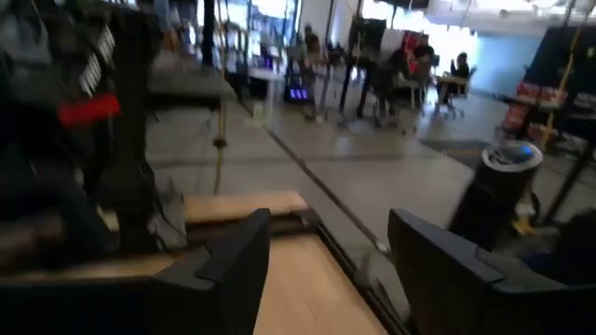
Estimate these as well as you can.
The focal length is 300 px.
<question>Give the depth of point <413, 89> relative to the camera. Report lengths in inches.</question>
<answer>176.6 inches</answer>
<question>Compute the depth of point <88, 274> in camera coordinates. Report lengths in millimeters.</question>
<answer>494 millimeters</answer>
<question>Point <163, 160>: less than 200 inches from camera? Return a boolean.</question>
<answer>True</answer>
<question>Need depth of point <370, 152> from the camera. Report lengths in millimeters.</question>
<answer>3706 millimeters</answer>
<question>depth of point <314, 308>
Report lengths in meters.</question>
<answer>0.503 meters</answer>
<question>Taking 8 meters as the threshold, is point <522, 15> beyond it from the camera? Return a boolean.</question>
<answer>False</answer>
